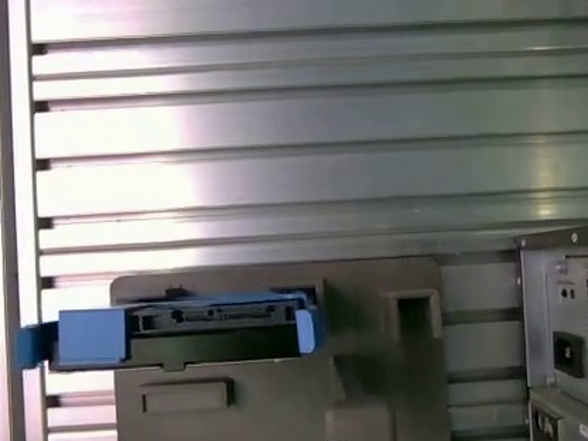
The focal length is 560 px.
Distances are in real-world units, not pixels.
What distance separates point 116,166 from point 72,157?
0.031 m

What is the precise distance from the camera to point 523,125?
0.381 metres

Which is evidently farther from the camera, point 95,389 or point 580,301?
point 95,389

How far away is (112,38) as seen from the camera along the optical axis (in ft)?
1.292

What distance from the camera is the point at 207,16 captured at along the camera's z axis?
39.3 centimetres

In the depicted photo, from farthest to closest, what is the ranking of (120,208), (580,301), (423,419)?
(120,208) > (423,419) > (580,301)

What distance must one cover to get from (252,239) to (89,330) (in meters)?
0.172

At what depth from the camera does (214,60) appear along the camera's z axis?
390mm

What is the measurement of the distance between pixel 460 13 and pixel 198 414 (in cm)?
32.4

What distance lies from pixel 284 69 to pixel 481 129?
14.1 cm

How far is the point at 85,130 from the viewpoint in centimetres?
38.9

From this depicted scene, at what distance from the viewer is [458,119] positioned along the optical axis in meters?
0.382

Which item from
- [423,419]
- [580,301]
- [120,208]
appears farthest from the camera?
[120,208]

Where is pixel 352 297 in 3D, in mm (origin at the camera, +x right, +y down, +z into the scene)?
(39, 51, 369)

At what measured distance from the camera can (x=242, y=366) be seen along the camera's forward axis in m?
0.364

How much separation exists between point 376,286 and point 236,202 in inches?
4.31

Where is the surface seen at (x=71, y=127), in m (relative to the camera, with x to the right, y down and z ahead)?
(-0.151, -0.063, 0.389)

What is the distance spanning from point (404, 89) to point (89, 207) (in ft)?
0.750

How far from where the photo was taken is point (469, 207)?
37.7cm

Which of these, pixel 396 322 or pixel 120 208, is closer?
pixel 396 322

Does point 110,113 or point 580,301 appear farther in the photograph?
point 110,113

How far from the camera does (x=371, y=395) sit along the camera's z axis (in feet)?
1.188

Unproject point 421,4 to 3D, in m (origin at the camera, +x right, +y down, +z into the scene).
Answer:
(0.089, -0.149, 0.389)
